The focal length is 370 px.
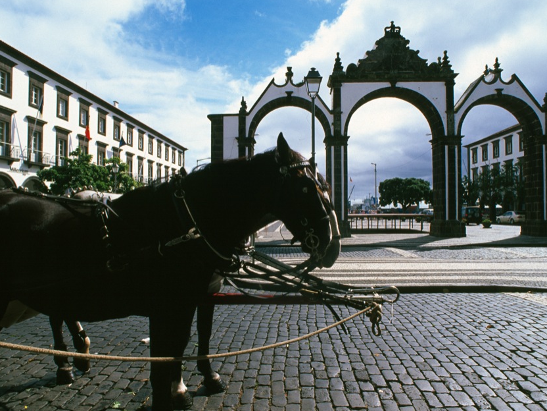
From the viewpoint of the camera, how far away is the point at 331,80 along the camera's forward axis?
63.9ft

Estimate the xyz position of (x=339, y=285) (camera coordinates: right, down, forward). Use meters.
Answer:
(0.57, 0.69, 3.16)

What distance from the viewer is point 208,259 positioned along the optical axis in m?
2.43

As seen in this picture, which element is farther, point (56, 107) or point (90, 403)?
point (56, 107)

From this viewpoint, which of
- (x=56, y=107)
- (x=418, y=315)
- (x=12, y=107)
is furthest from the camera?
(x=56, y=107)

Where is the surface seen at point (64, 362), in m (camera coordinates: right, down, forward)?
(-1.84, 1.39, 3.28)

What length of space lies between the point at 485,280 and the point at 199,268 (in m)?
7.31

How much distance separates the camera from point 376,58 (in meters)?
19.6

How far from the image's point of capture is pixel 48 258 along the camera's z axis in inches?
96.6

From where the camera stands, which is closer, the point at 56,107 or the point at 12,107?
the point at 12,107

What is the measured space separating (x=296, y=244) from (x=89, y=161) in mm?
17908

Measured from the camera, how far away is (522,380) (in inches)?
126

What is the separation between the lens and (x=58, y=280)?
2.42 metres

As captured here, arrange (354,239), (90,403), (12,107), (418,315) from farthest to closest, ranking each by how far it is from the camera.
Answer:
(12,107) > (354,239) > (418,315) > (90,403)

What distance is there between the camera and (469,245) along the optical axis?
15458 mm

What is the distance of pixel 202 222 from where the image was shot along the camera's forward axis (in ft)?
8.09

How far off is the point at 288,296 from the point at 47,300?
12.2 feet

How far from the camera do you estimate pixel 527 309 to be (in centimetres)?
554

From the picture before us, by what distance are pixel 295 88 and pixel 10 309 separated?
724 inches

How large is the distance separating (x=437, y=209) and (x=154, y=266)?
65.3 ft

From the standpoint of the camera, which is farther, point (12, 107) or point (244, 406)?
point (12, 107)

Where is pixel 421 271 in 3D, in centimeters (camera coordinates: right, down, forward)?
(373, 164, 914)

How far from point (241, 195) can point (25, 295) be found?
158 centimetres
